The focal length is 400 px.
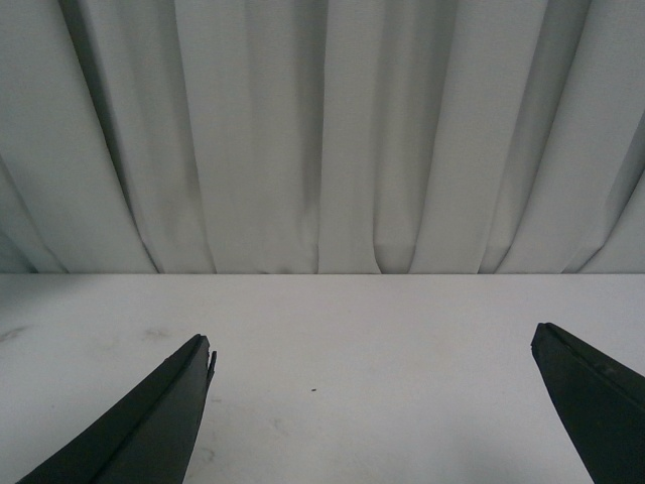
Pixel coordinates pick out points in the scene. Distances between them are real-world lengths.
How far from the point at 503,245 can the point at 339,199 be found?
0.230m

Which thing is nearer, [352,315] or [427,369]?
[427,369]

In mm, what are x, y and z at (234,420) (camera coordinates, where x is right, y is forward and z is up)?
(-82, 369, -161)

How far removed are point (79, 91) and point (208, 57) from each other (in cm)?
14.9

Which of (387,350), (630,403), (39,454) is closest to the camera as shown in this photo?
(630,403)

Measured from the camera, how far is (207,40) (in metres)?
0.373

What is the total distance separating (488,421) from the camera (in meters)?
0.365

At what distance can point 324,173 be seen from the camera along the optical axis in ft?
1.481

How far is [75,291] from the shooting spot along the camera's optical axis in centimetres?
54.5

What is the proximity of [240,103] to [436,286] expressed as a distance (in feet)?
1.119

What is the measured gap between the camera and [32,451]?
0.347m

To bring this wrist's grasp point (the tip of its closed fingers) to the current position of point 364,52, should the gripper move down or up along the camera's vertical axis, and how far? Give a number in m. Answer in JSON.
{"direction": "up", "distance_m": 0.202}

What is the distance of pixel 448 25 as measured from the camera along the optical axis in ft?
1.248

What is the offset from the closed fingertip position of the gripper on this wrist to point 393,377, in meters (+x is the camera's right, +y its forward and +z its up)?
(0.065, 0.312, -0.112)

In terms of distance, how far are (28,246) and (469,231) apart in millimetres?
588

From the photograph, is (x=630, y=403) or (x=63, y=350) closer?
(x=630, y=403)

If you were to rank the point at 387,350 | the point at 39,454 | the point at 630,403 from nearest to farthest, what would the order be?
the point at 630,403, the point at 39,454, the point at 387,350

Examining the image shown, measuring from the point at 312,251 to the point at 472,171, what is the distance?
0.223 meters

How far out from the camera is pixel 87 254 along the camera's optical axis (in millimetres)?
550

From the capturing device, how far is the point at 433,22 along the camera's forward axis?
380mm

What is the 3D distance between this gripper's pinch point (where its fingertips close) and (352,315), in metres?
0.403

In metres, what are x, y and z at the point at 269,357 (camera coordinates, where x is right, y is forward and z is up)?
(-0.058, 0.438, -0.121)

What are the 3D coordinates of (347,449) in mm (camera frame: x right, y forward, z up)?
(21, 344, -174)

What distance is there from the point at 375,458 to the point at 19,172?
497 millimetres

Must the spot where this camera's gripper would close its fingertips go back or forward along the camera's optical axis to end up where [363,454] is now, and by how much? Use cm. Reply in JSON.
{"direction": "forward", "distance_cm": 23.9}

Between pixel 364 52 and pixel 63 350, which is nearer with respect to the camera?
pixel 364 52

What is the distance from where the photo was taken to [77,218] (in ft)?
1.666
